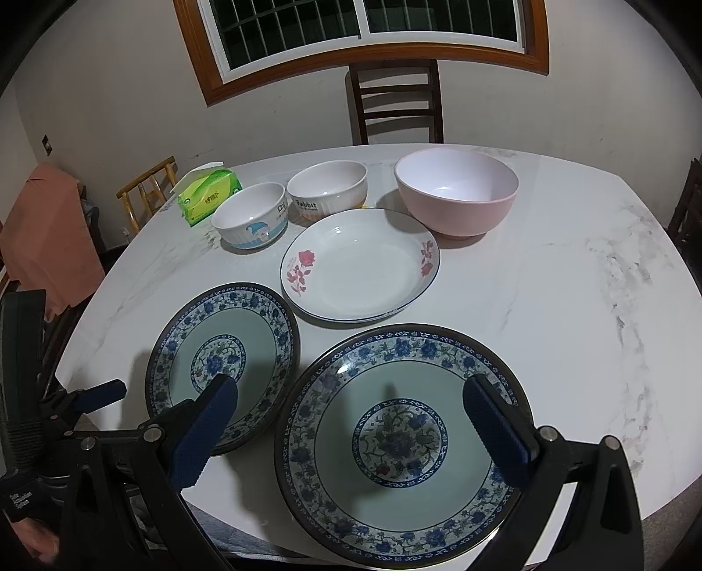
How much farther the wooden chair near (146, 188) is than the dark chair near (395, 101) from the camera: 26 centimetres.
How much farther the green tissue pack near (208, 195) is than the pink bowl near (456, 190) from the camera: 11 centimetres.
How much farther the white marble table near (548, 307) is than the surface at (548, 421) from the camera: 7 centimetres.
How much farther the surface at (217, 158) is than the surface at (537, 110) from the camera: 42 centimetres.
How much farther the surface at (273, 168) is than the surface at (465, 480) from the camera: 42 centimetres.
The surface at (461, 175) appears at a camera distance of 33 centimetres.
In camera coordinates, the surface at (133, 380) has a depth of 26 centimetres.
